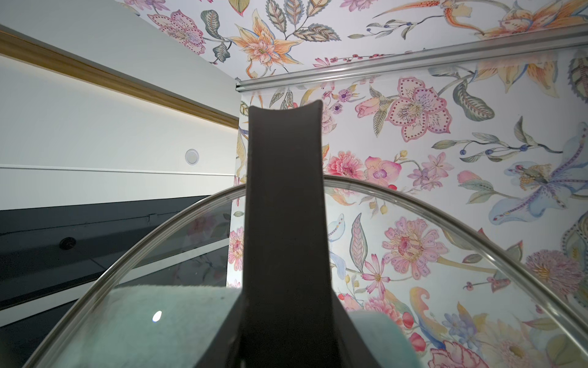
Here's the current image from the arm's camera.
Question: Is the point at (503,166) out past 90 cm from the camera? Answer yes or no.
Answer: No.

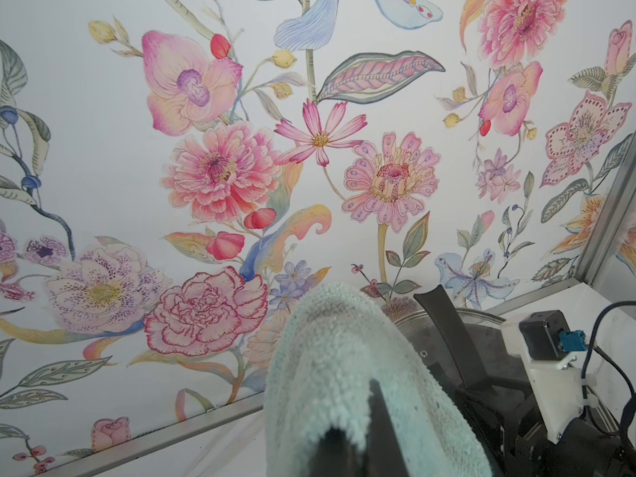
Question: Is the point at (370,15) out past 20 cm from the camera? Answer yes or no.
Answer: Yes.

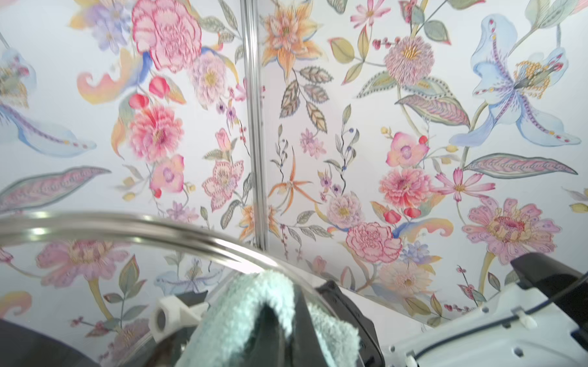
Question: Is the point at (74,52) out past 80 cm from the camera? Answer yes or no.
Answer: No.

